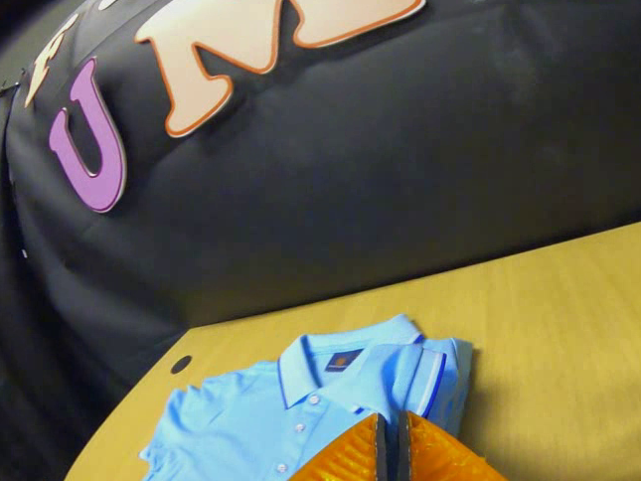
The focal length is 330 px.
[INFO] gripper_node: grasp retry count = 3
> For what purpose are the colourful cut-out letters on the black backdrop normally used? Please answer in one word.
Decoration
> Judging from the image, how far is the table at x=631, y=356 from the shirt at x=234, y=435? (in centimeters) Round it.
Roughly 37 cm
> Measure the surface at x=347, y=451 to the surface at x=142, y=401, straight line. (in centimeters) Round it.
Roughly 56 cm
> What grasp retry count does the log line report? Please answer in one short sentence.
The reported grasp retry count is 3.
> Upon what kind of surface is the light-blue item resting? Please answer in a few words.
A light-brown wooden table
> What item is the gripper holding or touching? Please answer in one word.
Shirt
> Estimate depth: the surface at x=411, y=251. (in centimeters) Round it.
Roughly 39 cm
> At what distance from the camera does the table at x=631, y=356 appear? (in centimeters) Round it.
Roughly 12 cm
